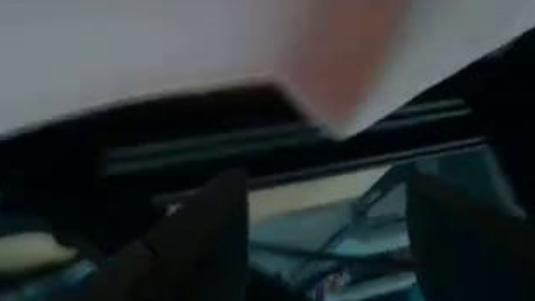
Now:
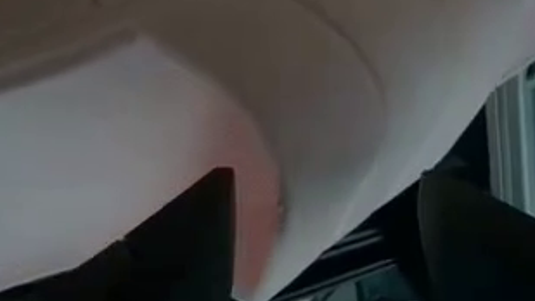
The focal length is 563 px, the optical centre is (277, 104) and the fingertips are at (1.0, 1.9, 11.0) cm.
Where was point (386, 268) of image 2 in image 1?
[469, 151]
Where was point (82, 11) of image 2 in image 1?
out of view
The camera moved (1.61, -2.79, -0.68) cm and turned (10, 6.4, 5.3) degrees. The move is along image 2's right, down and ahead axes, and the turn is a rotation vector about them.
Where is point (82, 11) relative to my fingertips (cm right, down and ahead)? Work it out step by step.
Match in image 1: out of view, so can't triangulate
Depth by eye ≈ 10.3 cm
Right of the camera = (x - centre x) * depth / focal length = (82 - 277) * 10.3 / 563 = -3.6 cm
Down from the camera = (y - centre y) * depth / focal length = (11 - 104) * 10.3 / 563 = -1.7 cm
From the fingertips = (right, down, depth) - fingertips = (-3.6, -1.7, 10.3) - (1.0, 1.9, 11.0) = (-4.6, -3.6, -0.7) cm
Between the fingers? no
